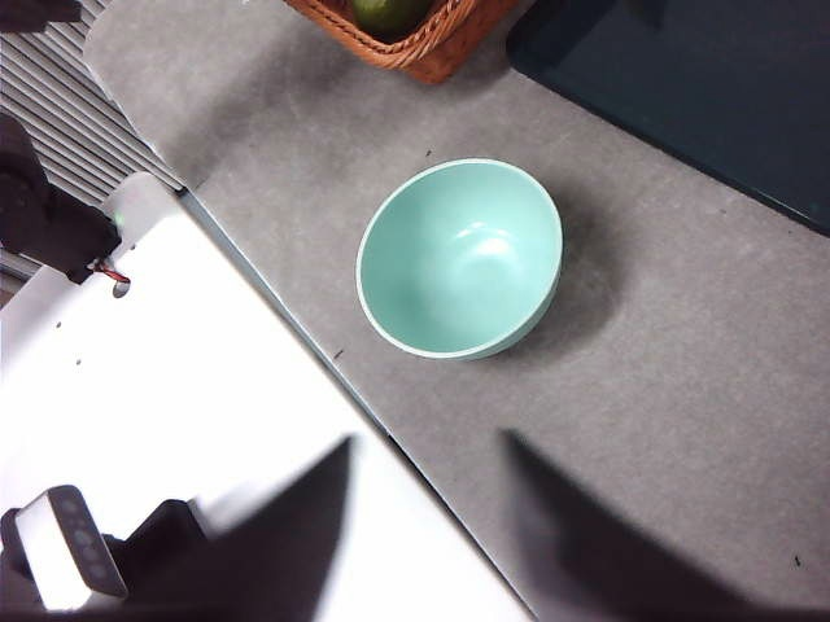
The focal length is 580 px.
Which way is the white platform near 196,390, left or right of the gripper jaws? left
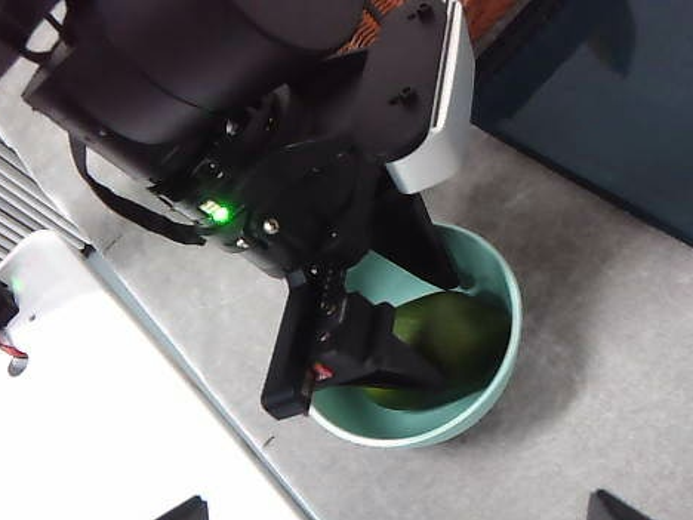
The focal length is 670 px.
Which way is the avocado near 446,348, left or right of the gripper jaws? right
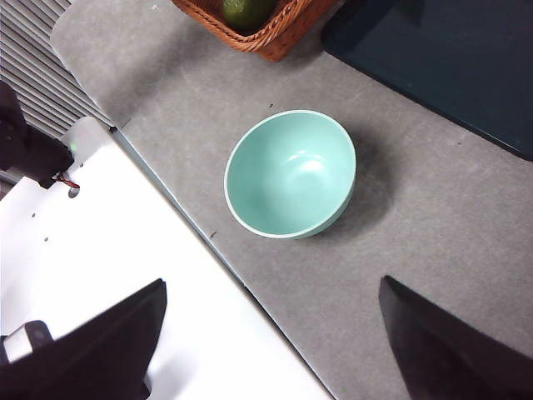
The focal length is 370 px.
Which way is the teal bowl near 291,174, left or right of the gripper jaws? right
